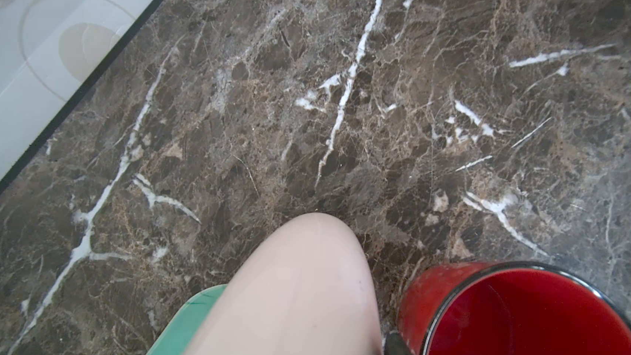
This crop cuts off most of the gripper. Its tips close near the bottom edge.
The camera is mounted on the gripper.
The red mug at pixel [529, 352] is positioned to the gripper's right.
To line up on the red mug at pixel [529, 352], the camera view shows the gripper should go down.
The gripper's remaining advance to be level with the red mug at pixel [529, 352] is 3.5 centimetres.
